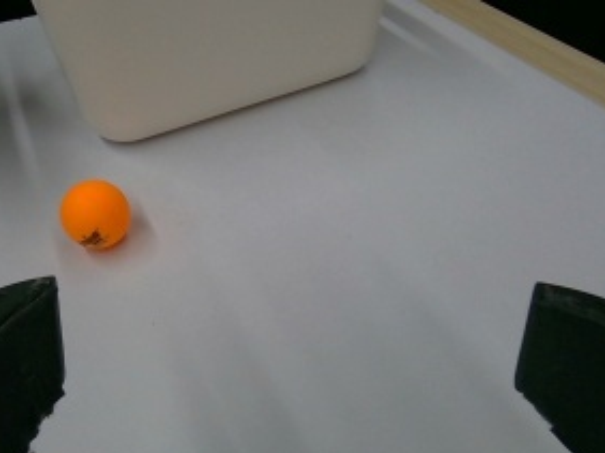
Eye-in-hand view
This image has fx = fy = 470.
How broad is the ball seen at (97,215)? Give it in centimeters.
Probably around 3.9 cm.
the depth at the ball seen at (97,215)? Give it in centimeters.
Its depth is about 25.8 cm.
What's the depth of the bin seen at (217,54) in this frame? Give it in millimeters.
Roughly 314 mm from the viewpoint.
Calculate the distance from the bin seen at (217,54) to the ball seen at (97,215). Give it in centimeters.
My estimate is 14.2 cm.
